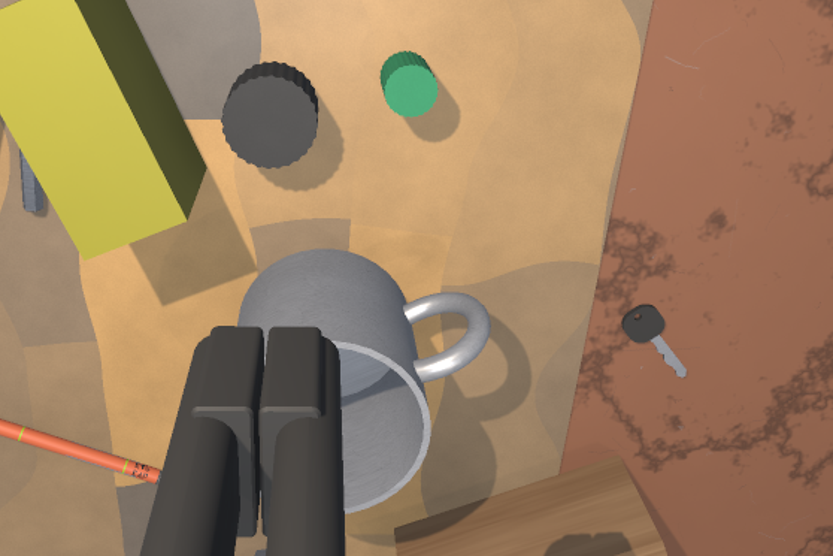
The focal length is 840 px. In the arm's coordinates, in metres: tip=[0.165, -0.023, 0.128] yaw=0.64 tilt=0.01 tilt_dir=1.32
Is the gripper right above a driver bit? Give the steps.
Driver bit: pixel (30, 187)
Where the gripper would land: (297, 89)
Offset right in the image ≈ -0.127 m
Offset up in the image ≈ -0.053 m
Image right, in the arm's axes = (cos(yaw), sin(yaw)) = (cos(0.64), sin(0.64)) = (0.802, 0.597)
Image up, in the arm's axes = (-sin(yaw), cos(yaw)) = (-0.597, 0.802)
Move = offset right × image right + offset up × image up = -0.127 × (0.802, 0.597) + (-0.053) × (-0.597, 0.802) = (-0.070, -0.118) m
New position = tip + move = (0.165, -0.023) + (-0.070, -0.118) = (0.095, -0.141) m
Distance to move = √((-0.070)² + (-0.118)²) = 0.137 m
Lined up (within 0.02 m)? 0.137 ≥ 0.02, so no
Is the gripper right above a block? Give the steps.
Block: pixel (88, 111)
Where the gripper would land: (297, 89)
Offset right in the image ≈ -0.079 m
Offset up in the image ≈ 0.001 m
Image right, in the arm's axes = (cos(yaw), sin(yaw)) = (cos(0.64), sin(0.64)) = (0.802, 0.597)
Image up, in the arm's axes = (-sin(yaw), cos(yaw)) = (-0.597, 0.802)
Move = offset right × image right + offset up × image up = -0.079 × (0.802, 0.597) + 0.001 × (-0.597, 0.802) = (-0.064, -0.046) m
New position = tip + move = (0.165, -0.023) + (-0.064, -0.046) = (0.101, -0.069) m
Distance to move = √((-0.064)² + (-0.046)²) = 0.079 m
Lined up (within 0.02 m)? 0.079 ≥ 0.02, so no
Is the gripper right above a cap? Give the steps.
Cap: pixel (270, 115)
Where the gripper would land: (297, 89)
Offset right in the image ≈ -0.011 m
Offset up in the image ≈ -0.012 m
Image right, in the arm's axes = (cos(yaw), sin(yaw)) = (cos(0.64), sin(0.64)) = (0.802, 0.597)
Image up, in the arm's axes = (-sin(yaw), cos(yaw)) = (-0.597, 0.802)
Move = offset right × image right + offset up × image up = -0.011 × (0.802, 0.597) + (-0.012) × (-0.597, 0.802) = (-0.002, -0.016) m
New position = tip + move = (0.165, -0.023) + (-0.002, -0.016) = (0.163, -0.039) m
Distance to move = √((-0.002)² + (-0.016)²) = 0.016 m
Lined up (within 0.02 m)? 0.016 < 0.02, so yes
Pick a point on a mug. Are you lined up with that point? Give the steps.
Mug: pixel (379, 331)
Where the gripper would land: (297, 89)
Offset right in the image ≈ 0.035 m
Offset up in the image ≈ -0.095 m
Image right, in the arm's axes = (cos(yaw), sin(yaw)) = (cos(0.64), sin(0.64)) = (0.802, 0.597)
Image up, in the arm's axes = (-sin(yaw), cos(yaw)) = (-0.597, 0.802)
Move = offset right × image right + offset up × image up = 0.035 × (0.802, 0.597) + (-0.095) × (-0.597, 0.802) = (0.085, -0.055) m
New position = tip + move = (0.165, -0.023) + (0.085, -0.055) = (0.250, -0.078) m
Distance to move = √(0.085² + (-0.055)²) = 0.101 m
Lined up (within 0.02 m)? 0.101 ≥ 0.02, so no
